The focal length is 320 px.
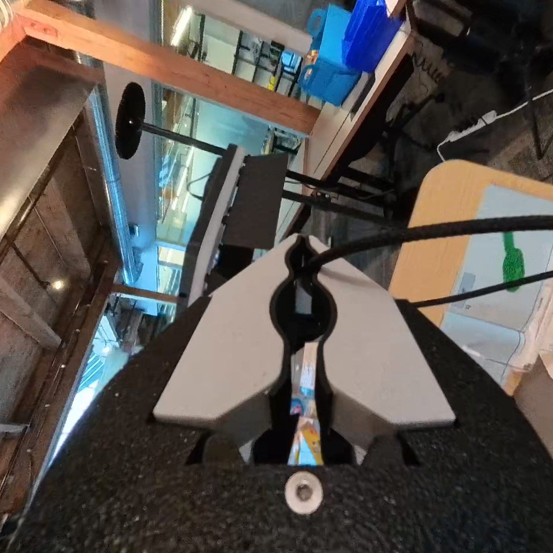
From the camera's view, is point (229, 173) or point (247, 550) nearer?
point (247, 550)

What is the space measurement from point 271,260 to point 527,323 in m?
0.52

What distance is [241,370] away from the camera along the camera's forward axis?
0.07 m

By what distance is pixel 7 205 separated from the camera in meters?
2.02

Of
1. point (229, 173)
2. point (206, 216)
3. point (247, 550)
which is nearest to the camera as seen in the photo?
point (247, 550)

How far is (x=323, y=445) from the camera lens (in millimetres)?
897

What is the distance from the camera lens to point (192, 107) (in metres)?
4.42

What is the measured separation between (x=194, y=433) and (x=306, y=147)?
2818 mm

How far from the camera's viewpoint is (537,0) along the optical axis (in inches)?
57.67

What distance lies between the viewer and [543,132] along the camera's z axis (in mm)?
1407

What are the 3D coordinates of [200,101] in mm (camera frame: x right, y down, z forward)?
(-955, -2265, 4197)

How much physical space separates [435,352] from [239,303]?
0.05m

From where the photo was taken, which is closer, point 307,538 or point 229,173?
point 307,538

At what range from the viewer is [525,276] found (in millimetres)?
445

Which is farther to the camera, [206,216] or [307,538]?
[206,216]

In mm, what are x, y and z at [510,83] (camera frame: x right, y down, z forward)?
(1285, -1056, 1630)

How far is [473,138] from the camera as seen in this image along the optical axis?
1845mm

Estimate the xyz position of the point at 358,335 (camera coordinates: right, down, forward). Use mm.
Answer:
(22, 15, 82)

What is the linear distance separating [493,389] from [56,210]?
509.7 cm

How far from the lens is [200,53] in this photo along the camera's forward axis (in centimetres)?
411.4

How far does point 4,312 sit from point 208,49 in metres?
4.09

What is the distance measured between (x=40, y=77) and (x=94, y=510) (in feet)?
10.31

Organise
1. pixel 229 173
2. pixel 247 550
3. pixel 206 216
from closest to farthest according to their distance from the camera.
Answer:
pixel 247 550 < pixel 206 216 < pixel 229 173
